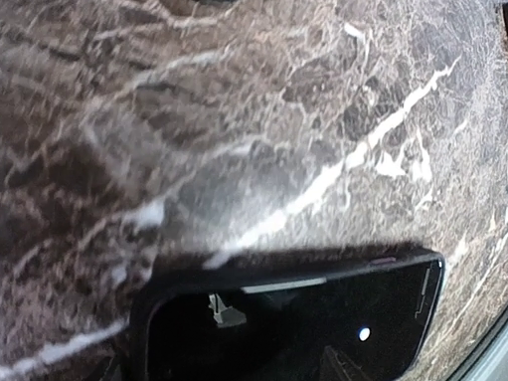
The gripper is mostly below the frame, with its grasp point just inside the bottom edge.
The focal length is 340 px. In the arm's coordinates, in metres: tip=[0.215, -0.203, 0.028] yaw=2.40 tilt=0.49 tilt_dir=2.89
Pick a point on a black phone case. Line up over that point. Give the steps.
Black phone case: at (181, 283)
Where the gripper would land: (216, 362)
Gap right in the picture ≈ -0.008 m
Gap up in the picture ≈ 0.029 m
Picture right, in the arm's axes = (cos(yaw), sin(yaw)) = (cos(2.40), sin(2.40)) = (-0.737, 0.675)
Picture up, in the arm's axes = (-sin(yaw), cos(yaw)) = (-0.675, -0.737)
Move = gap right · picture right + gap up · picture up = -0.008 · (-0.737, 0.675) + 0.029 · (-0.675, -0.737) = (-0.014, -0.027) m
New position = tip + move = (0.215, -0.203) + (-0.014, -0.027) = (0.201, -0.230) m
Length of the move = √((-0.014)² + (-0.027)²) = 0.030 m
Lined up before moving (within 0.02 m)? 0.030 ≥ 0.02, so no
